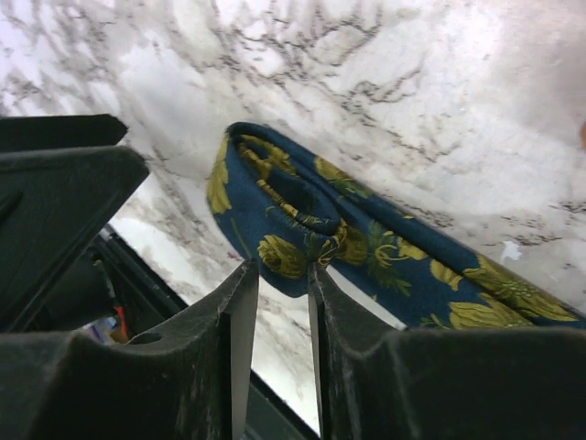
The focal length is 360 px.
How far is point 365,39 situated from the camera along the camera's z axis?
0.14 m

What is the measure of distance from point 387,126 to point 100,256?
0.954 ft

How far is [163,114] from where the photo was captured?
23.1 centimetres

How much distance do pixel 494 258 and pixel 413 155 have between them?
0.168 ft

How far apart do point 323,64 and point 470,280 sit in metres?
0.11

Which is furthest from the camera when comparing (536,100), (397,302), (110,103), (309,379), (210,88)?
(110,103)

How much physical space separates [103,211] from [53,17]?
257 mm

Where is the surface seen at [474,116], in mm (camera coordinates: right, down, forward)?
(65, -38, 129)

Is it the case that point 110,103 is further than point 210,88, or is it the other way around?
point 110,103

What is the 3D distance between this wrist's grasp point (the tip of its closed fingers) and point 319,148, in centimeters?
6.1

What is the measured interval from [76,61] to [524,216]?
0.32 metres

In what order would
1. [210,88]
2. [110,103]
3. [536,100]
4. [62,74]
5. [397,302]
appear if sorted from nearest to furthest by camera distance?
[536,100] → [397,302] → [210,88] → [110,103] → [62,74]

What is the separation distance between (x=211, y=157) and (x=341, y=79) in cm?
9.7

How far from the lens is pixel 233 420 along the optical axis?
0.09 m

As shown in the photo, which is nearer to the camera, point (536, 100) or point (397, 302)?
point (536, 100)

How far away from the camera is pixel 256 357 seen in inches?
9.80

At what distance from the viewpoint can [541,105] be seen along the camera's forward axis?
116mm

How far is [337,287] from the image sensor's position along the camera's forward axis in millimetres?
110

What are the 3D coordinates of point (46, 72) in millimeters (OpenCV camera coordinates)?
(-217, -130, 308)

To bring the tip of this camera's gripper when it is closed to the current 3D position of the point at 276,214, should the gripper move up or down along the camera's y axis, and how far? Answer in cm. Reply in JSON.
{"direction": "up", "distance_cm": 2.3}

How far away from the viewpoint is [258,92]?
18.1cm

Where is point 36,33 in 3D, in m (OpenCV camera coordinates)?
(-0.218, -0.159, 0.298)

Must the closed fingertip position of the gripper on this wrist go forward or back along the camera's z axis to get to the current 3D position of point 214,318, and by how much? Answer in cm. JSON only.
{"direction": "back", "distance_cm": 6.3}

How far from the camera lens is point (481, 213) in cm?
13.7

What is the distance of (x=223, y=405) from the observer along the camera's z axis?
0.269 feet

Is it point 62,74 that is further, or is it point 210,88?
point 62,74

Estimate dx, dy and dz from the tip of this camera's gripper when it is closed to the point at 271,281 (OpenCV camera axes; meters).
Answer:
(-0.005, 0.006, 0.007)
